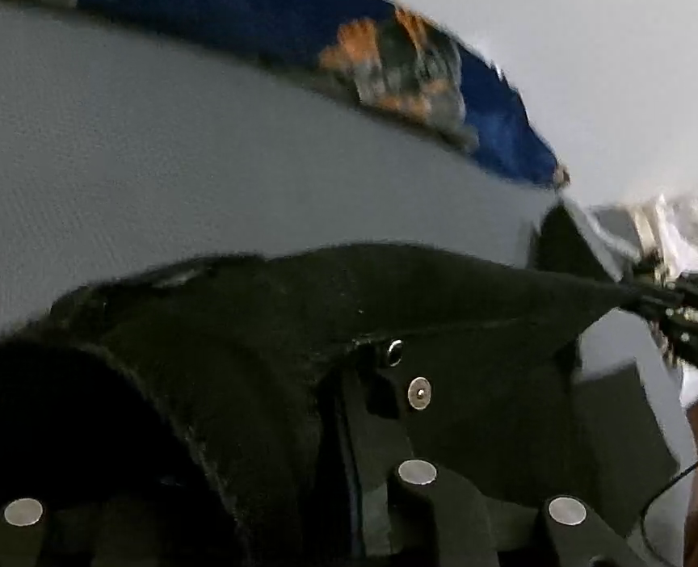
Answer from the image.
estimated depth of the grey mattress near (59, 185):
251 mm
estimated depth of the point at (562, 156):
967 mm
estimated depth of the point at (608, 455):
471 mm
estimated depth of the point at (652, 341):
807 mm
estimated depth of the point at (73, 175):
260 mm
estimated depth of the point at (229, 48):
441 mm
distance camera to the point at (132, 230):
269 mm
the point at (439, 266) depth estimate:
178 mm
